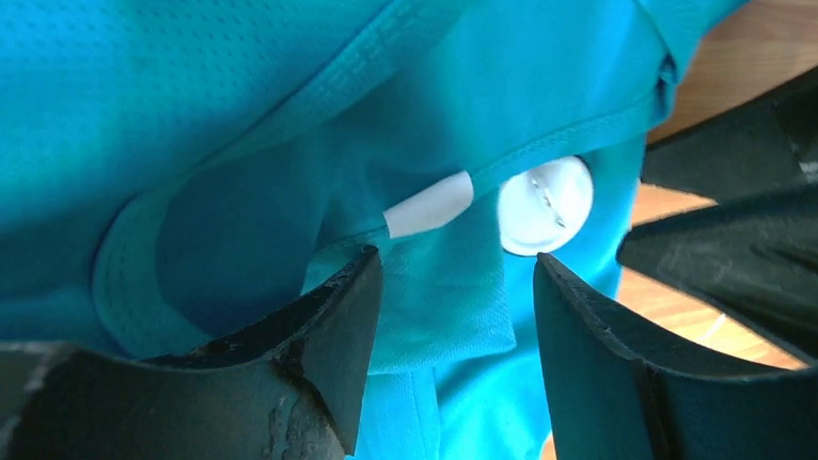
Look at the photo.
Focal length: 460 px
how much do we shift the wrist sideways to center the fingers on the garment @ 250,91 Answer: 3.7 cm left to line up with the garment @ 250,91.
